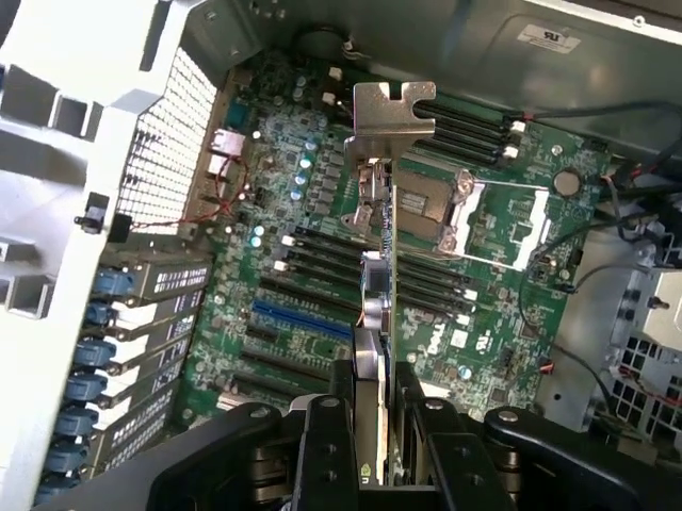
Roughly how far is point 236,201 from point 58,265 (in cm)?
17.0

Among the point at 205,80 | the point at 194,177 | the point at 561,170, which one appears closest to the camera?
the point at 205,80

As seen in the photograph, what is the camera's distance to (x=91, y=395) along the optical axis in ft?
0.74

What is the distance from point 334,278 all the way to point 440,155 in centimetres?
13.0

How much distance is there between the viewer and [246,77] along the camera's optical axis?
1.035ft

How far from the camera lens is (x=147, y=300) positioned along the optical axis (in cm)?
24.8

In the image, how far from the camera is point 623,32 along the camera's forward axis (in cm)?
19.1

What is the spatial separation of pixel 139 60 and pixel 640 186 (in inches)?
14.89

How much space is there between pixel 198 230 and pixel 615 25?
0.949 ft

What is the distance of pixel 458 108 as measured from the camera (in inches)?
13.13

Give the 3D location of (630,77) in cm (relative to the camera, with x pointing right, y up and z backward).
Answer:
(16.4, 10.4, -23.5)

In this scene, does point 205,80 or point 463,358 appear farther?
point 463,358

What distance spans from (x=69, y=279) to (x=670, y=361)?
375 millimetres

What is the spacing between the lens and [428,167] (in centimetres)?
33.6

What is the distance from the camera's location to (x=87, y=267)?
0.19 metres

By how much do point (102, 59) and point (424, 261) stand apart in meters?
0.33

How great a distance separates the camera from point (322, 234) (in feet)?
1.10

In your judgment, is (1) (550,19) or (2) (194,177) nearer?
(1) (550,19)

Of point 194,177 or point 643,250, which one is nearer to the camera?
point 194,177

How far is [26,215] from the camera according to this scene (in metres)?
0.36

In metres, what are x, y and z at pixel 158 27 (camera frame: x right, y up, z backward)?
(-0.091, 0.116, -0.207)

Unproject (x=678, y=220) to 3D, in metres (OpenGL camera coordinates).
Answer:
(0.255, 0.030, -0.313)

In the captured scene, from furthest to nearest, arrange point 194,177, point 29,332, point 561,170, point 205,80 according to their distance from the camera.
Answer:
point 29,332 > point 561,170 > point 194,177 > point 205,80
